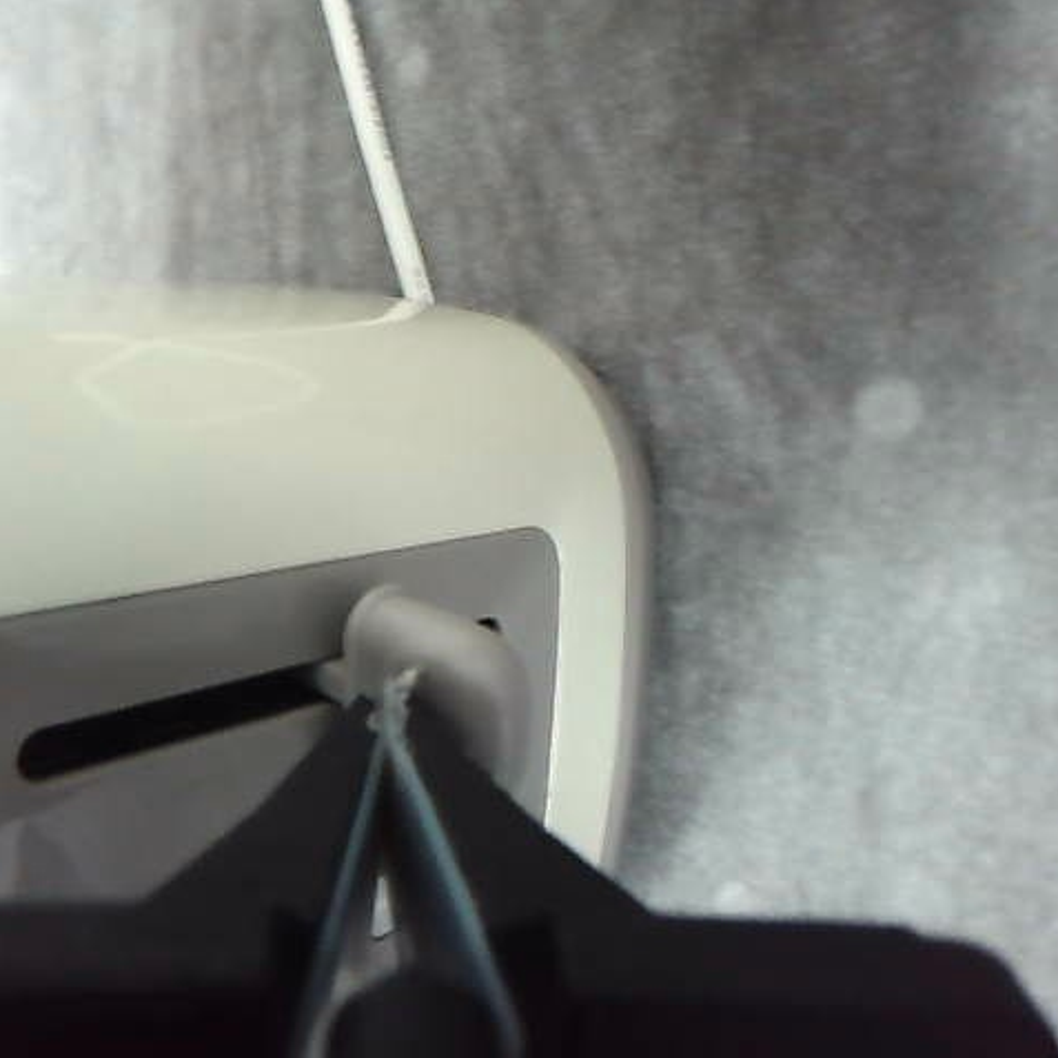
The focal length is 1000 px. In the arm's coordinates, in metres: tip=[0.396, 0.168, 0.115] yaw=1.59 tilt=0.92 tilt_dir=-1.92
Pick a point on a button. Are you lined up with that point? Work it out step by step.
Button: at (426, 648)
Going straight down, the gripper lands at: (514, 736)
Error right in the picture ≈ -0.009 m
Error up in the picture ≈ 0.011 m
Picture right, in the arm's axes = (cos(yaw), sin(yaw)) = (cos(1.59), sin(1.59)) = (-0.019, 1.000)
Picture up, in the arm's axes = (-sin(yaw), cos(yaw)) = (-1.000, -0.019)
Move = error right × picture right + error up × picture up = -0.009 × (-0.019, 1.000) + 0.011 × (-1.000, -0.019) = (-0.011, -0.009) m
Target = tip + move = (0.396, 0.168) + (-0.011, -0.009) = (0.385, 0.159) m
Length of the move = √((-0.011)² + (-0.009)²) = 0.014 m
Lined up (within 0.02 m)? 0.014 < 0.02, so yes
